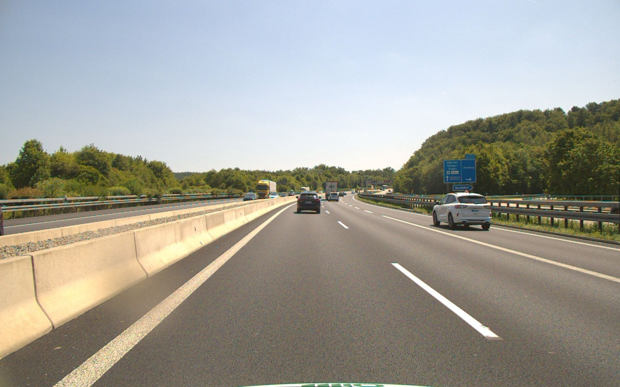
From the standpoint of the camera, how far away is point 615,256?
1381 centimetres

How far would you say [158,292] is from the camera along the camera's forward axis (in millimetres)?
7993

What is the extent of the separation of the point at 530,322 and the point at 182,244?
27.7 feet

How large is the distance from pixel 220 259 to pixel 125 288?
421cm

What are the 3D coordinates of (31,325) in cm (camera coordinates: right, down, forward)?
(-290, 132, 533)

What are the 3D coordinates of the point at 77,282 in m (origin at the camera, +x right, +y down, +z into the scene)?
(-3.06, 1.13, 6.69)

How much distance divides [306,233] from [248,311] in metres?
13.4

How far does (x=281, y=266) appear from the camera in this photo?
1096 cm

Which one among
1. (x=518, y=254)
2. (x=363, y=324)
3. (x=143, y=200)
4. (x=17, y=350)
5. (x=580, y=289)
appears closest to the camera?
(x=17, y=350)

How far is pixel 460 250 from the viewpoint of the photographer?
14620 millimetres

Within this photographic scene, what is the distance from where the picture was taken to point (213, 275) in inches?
384

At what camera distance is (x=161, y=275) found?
9651 mm

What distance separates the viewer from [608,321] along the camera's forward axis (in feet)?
21.1

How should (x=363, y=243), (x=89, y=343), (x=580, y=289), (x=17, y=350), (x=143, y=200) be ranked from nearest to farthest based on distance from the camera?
(x=17, y=350), (x=89, y=343), (x=580, y=289), (x=363, y=243), (x=143, y=200)

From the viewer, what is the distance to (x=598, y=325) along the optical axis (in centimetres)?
627

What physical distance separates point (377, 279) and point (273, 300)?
255 centimetres

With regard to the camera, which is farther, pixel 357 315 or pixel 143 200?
pixel 143 200

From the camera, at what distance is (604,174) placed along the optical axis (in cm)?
5666

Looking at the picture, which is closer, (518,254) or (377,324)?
(377,324)

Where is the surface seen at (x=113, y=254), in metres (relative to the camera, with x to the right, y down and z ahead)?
(-3.12, 0.95, 8.06)

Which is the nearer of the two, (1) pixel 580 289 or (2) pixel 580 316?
(2) pixel 580 316

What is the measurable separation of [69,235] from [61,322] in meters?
6.90

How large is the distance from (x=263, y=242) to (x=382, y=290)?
28.0 ft
